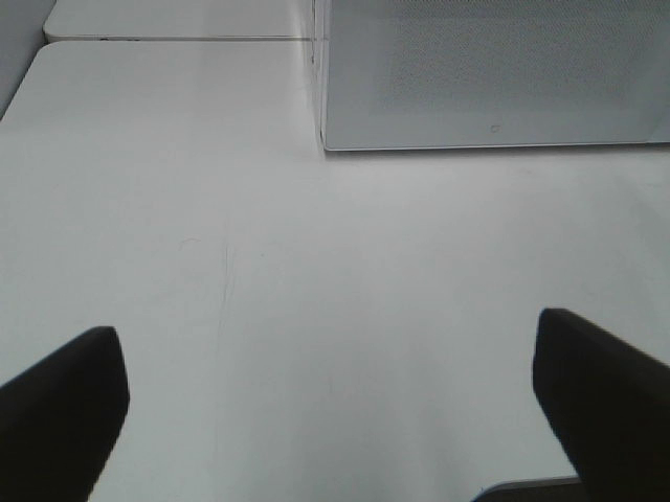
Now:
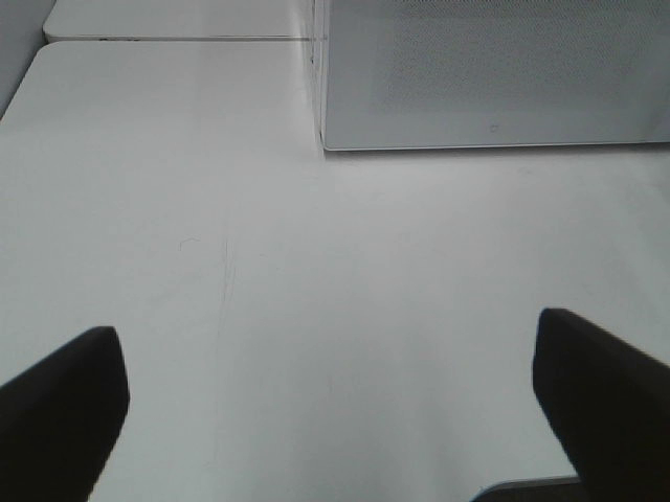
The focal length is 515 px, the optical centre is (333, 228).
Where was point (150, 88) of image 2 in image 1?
[150, 88]
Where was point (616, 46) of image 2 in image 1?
[617, 46]
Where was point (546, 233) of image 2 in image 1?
[547, 234]
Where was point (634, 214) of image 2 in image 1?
[636, 215]
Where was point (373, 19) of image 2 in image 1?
[373, 19]
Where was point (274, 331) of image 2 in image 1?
[275, 331]
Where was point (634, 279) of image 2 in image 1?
[636, 280]
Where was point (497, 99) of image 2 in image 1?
[498, 100]
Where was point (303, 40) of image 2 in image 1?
[303, 40]
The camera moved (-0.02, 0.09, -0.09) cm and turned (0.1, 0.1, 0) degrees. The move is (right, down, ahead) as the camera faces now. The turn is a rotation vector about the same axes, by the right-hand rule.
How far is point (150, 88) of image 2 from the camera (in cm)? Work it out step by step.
Match in image 1: (150, 88)
Lens distortion: small
Corrected for the turn = (150, 88) rotated by (-0.1, -0.1, 0) degrees = (149, 89)
Shift in x = 149 − 150 = -1 px, too small to triangulate
Depth ≈ 60.6 cm
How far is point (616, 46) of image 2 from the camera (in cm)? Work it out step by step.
Match in image 1: (617, 46)
Lens distortion: small
Corrected for the turn = (617, 46) rotated by (-0.1, -0.1, 0) degrees = (616, 47)
Shift in y = 47 − 46 = 1 px, too small to triangulate
Depth ≈ 46.0 cm
